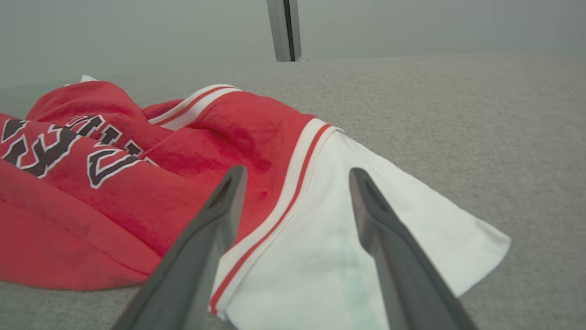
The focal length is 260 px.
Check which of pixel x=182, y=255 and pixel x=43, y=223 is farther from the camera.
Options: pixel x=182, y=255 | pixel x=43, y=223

pixel x=43, y=223

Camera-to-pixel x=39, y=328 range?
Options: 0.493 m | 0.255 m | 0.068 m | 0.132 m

0.132 m

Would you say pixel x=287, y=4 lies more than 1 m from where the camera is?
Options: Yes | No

No

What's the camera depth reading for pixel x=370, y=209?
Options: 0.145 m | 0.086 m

0.086 m

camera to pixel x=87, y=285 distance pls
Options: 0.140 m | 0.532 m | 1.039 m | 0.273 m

0.140 m

